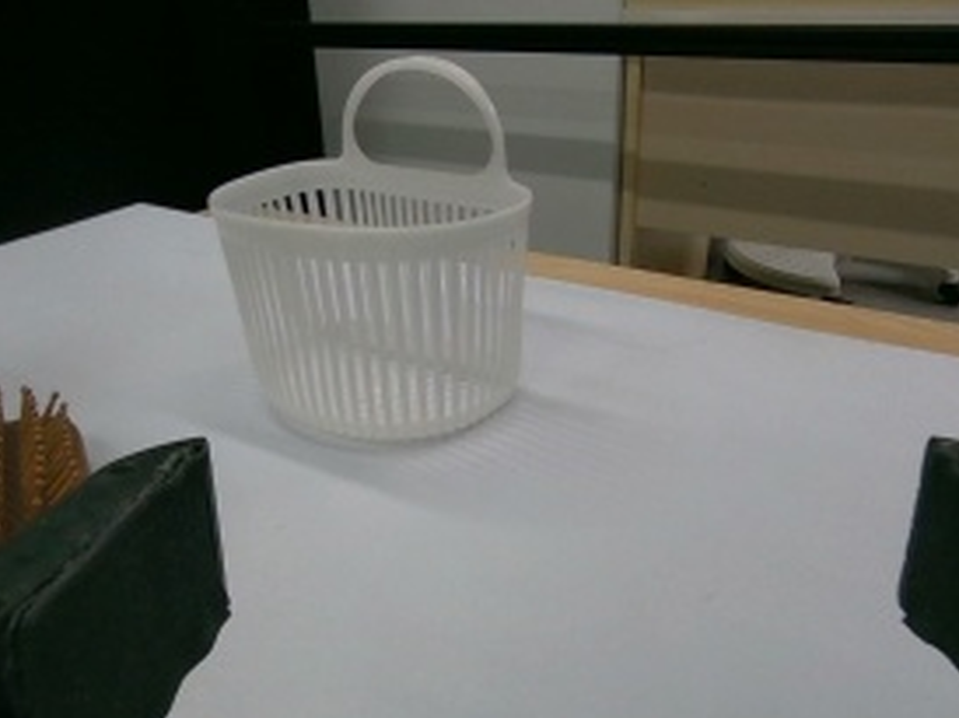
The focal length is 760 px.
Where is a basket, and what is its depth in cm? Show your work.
Position in the image: (379, 316)
Edges: (237, 299), (529, 216)
Apparent size = sqrt((529 - 237)^2 + (299 - 216)^2) = 304 px
Real size ≈ 12.7 cm
Distance = focal length * real size / apparent size = 760 * 12.7 / 304 = 31.8 cm
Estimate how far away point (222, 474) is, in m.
0.31
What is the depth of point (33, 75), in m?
1.00
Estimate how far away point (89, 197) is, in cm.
110.1
